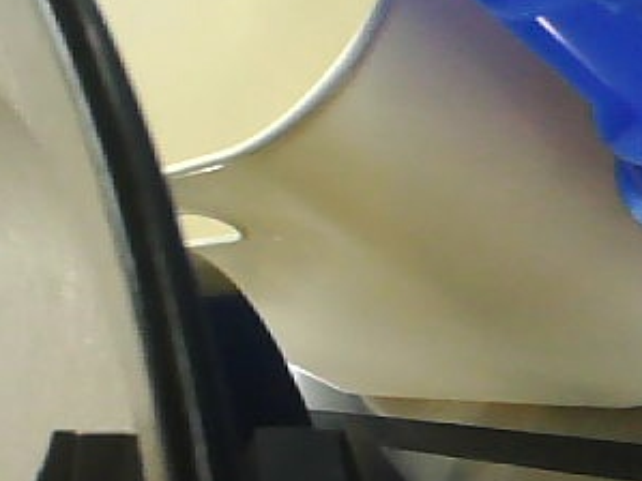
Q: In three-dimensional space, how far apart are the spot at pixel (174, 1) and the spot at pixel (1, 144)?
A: My estimate is 36.3 centimetres.
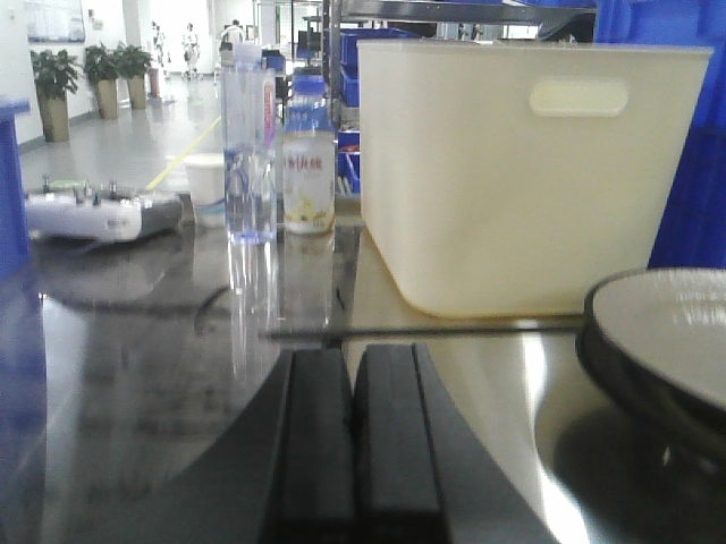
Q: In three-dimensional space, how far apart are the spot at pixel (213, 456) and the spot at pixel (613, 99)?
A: My estimate is 42.1 centimetres.
